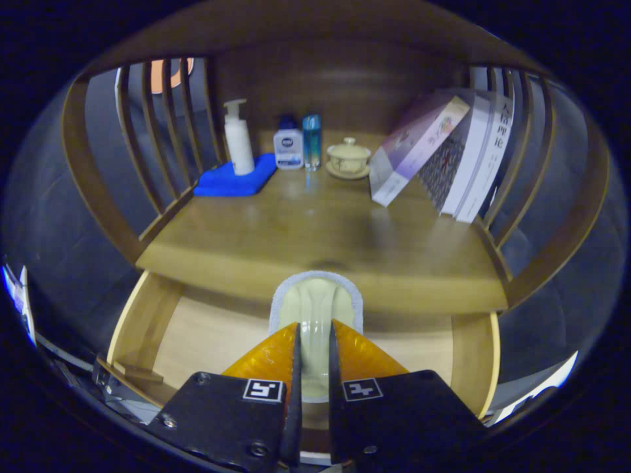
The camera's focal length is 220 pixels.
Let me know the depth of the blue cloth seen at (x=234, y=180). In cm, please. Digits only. 36.2
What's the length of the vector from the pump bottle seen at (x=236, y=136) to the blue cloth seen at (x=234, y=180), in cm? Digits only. 10.3
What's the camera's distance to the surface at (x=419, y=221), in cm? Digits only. 30.8
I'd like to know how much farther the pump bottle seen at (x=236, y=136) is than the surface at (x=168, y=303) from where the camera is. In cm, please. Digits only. 5.2
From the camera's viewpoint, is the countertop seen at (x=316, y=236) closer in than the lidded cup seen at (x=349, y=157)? yes
